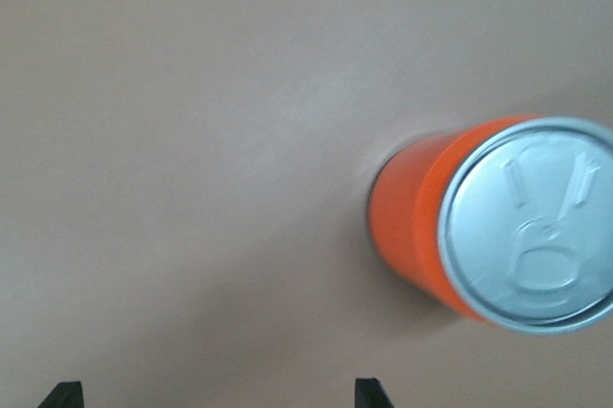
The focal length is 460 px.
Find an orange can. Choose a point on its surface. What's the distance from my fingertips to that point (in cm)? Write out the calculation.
Where the fingertips would meet: at (220, 387), depth ~ 16.4 cm
Orange can: at (500, 214), depth ~ 34.8 cm
Forward = object depth - fingertip depth = 34.8 - 16.4 = 18.4 cm
Right of the fingertips ~ 20.1 cm
Down from the fingertips ~ -6.3 cm
Total distance = sqrt(forward**2 + right**2 + down**2) = sqrt(18.4**2 + 20.1**2 + (-6.3)**2) = 28.0 cm
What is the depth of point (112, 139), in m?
0.55
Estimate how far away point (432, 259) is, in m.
0.37
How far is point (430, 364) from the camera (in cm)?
56.5
